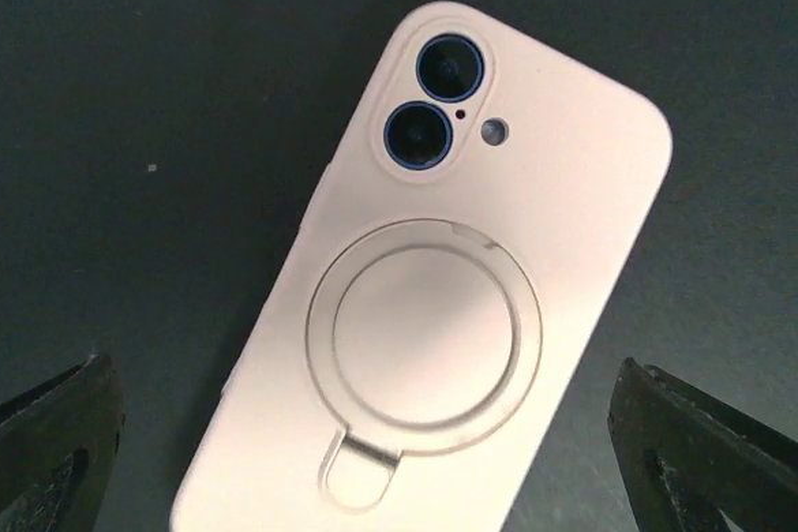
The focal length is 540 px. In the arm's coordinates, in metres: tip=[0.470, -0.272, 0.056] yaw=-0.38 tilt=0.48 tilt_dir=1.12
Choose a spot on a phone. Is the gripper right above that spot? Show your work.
Phone: pixel (487, 190)
Going straight down, the gripper lands at: (362, 351)
Error right in the picture ≈ 0.030 m
Error up in the picture ≈ 0.039 m
Picture right, in the arm's axes = (cos(yaw), sin(yaw)) = (cos(-0.38), sin(-0.38)) = (0.929, -0.371)
Picture up, in the arm's axes = (-sin(yaw), cos(yaw)) = (0.371, 0.929)
Move = error right × picture right + error up × picture up = 0.030 × (0.929, -0.371) + 0.039 × (0.371, 0.929) = (0.042, 0.025) m
Target = tip + move = (0.470, -0.272) + (0.042, 0.025) = (0.512, -0.247) m
Distance to move = √(0.042² + 0.025²) = 0.049 m
Lined up (within 0.02 m)? 0.049 ≥ 0.02, so no
